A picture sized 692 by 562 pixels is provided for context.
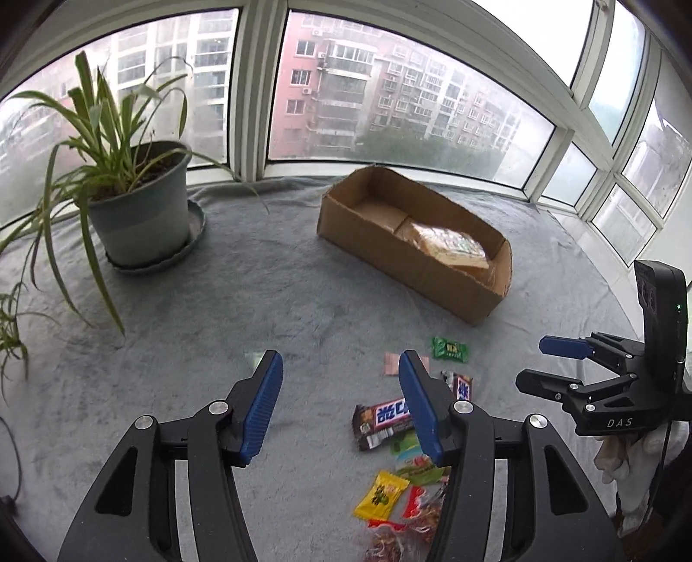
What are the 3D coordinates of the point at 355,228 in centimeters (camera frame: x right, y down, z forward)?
(1.7, -7.0, 30.8)

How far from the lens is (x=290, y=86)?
1.088 ft

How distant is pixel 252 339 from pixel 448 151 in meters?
0.584

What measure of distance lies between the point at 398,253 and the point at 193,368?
247 mm

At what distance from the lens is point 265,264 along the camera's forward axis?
0.304 meters

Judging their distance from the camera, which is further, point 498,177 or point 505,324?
point 498,177

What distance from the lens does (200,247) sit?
0.983 ft

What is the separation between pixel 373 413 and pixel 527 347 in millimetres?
259

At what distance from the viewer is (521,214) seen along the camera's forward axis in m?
0.628

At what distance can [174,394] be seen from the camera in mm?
186

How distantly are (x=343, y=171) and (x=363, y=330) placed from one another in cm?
32.5

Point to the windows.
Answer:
[402,108]

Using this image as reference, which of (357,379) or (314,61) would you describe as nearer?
(357,379)

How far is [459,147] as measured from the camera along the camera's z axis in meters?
0.532

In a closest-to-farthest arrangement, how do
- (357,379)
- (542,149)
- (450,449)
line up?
1. (450,449)
2. (357,379)
3. (542,149)

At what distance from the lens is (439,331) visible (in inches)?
11.50

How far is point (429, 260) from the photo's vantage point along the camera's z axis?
28.0 cm

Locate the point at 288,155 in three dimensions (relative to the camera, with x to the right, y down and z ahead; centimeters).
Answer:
(-9.6, -23.8, 43.4)
